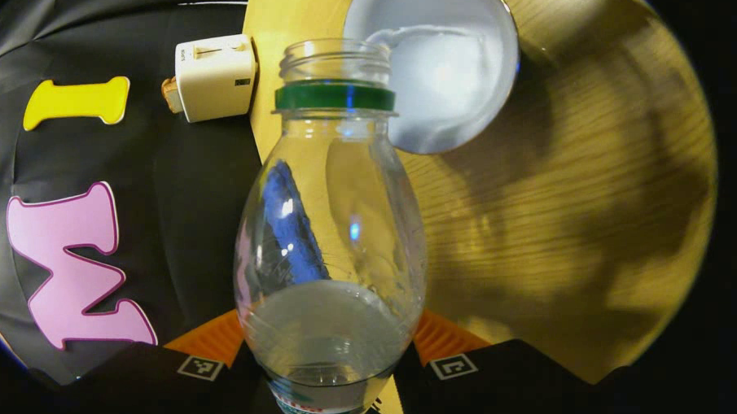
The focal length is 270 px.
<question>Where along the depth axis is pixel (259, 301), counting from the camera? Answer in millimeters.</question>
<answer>Along the camera's viewing axis, pixel (259, 301) is 71 millimeters out.</answer>
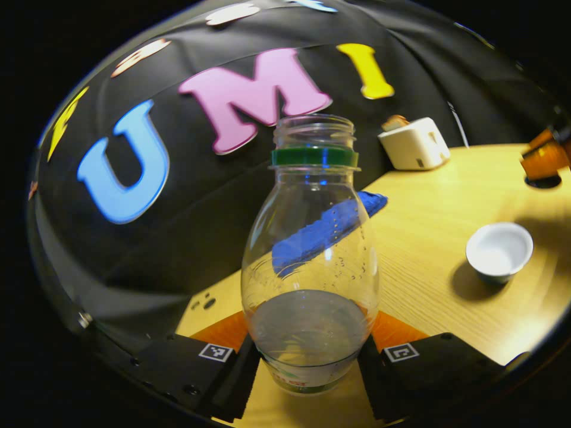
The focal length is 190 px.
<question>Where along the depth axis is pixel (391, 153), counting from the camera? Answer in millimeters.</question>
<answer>Along the camera's viewing axis, pixel (391, 153) is 510 millimeters out.</answer>
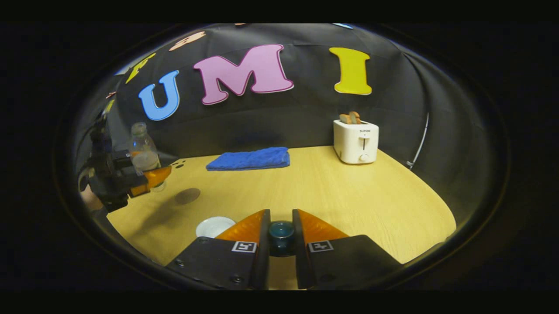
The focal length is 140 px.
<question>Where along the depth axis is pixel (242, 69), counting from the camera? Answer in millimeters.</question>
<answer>Along the camera's viewing axis, pixel (242, 69) is 409 millimeters out.</answer>
